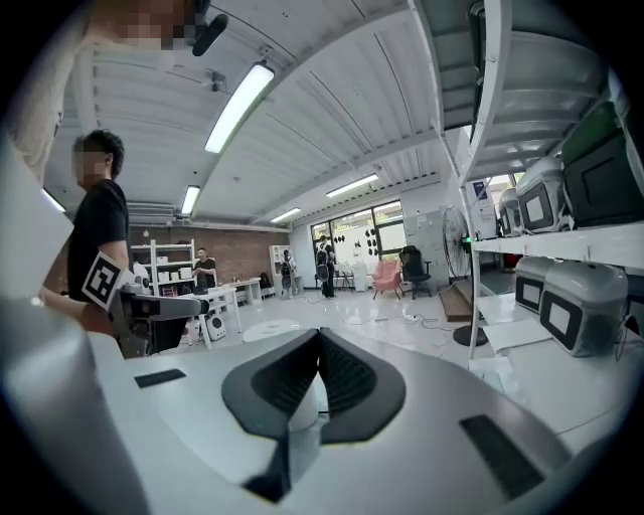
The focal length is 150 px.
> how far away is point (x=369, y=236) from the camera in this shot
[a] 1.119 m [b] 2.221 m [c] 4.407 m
c
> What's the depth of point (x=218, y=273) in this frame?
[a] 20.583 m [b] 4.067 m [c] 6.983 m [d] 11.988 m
b
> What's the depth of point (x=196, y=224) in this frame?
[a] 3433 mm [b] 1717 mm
a
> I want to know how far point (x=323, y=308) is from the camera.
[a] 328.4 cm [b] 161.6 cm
a
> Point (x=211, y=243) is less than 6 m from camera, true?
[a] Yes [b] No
a
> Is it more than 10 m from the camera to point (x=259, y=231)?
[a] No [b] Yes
a
